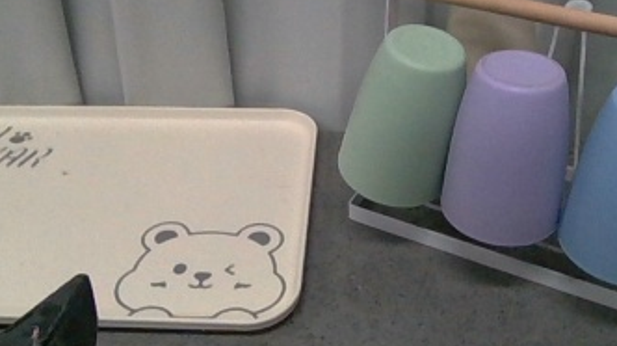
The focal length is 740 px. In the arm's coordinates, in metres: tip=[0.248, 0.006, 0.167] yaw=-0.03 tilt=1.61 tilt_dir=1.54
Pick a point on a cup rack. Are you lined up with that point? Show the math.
Cup rack: at (539, 263)
Going straight down, the gripper lands: below the image
Gap right in the image: about 0.131 m
Gap up in the image: about 0.329 m
Image right, in the arm's axes = (cos(yaw), sin(yaw)) = (cos(-0.03), sin(-0.03)) = (1.000, -0.030)
Image up, in the arm's axes = (-sin(yaw), cos(yaw)) = (0.030, 1.000)
Move = gap right * image right + gap up * image up = 0.131 * (1.000, -0.030) + 0.329 * (0.030, 1.000) = (0.141, 0.325) m
New position = tip + move = (0.248, 0.006) + (0.141, 0.325) = (0.389, 0.331) m
Distance to move = sqrt(0.141^2 + 0.325^2) = 0.354 m
Lined up (within 0.02 m)? 0.354 >= 0.02, so no
